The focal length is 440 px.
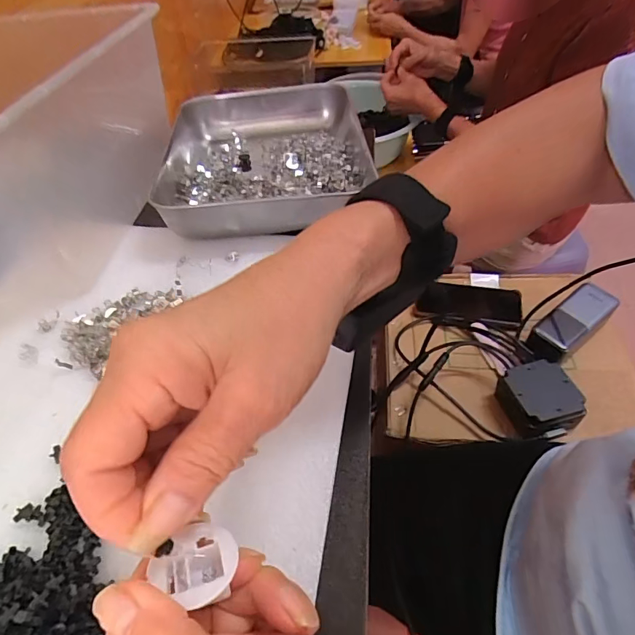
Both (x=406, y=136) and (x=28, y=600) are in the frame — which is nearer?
(x=28, y=600)

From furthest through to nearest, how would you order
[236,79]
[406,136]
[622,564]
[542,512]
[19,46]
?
[236,79], [406,136], [19,46], [542,512], [622,564]

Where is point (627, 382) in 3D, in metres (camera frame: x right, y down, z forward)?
(0.412, 0.087, 0.584)

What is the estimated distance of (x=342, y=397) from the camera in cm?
27.9

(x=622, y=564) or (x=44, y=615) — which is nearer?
(x=44, y=615)

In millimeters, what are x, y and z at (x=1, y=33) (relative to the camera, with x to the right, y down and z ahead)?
(-331, -298, 460)

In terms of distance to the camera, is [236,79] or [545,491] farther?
[236,79]

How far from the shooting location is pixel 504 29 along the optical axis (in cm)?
139.5

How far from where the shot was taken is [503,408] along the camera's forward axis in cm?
58.1

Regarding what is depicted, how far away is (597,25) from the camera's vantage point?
610 mm

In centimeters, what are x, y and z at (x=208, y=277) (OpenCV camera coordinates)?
(-9.1, -3.3, 36.7)

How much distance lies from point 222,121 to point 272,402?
19.21 inches

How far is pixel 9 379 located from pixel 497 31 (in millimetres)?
1632

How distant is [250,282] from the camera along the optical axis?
172 mm

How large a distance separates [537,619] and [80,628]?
27.9 centimetres

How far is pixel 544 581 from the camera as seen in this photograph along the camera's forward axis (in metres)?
0.29

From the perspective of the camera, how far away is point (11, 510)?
24.9 cm

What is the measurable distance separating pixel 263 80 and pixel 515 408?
4.200 feet

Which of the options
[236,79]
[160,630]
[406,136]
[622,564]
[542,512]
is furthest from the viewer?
[236,79]

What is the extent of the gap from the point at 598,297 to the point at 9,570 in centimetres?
70.0

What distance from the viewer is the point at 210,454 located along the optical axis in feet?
0.49

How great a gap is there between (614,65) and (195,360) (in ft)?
0.93

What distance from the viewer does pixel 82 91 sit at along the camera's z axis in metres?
0.50
